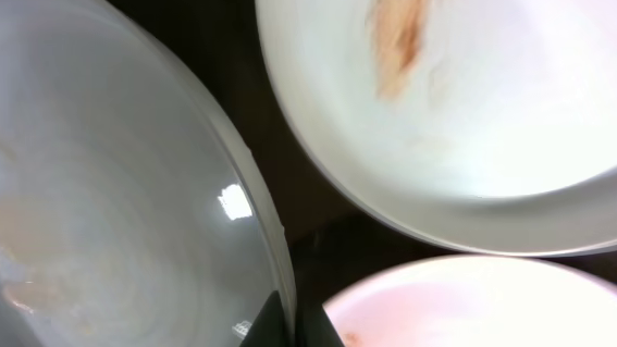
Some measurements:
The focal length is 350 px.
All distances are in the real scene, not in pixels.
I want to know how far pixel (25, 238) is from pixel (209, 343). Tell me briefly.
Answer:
Somewhere around 7.2 cm.
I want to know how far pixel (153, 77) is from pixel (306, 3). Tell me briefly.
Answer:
Somewhere around 7.1 cm.
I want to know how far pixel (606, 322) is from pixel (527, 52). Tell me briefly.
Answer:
Somewhere around 11.4 cm.
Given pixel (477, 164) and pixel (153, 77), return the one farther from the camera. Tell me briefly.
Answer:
The more distant is pixel (477, 164).
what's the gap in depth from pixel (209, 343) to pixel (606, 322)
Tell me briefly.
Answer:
It's 4.6 cm deeper.
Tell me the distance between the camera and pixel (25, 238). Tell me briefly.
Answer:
About 11.2 cm.
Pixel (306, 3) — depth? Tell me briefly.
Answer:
13.4 cm.
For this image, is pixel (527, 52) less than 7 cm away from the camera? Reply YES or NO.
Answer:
NO
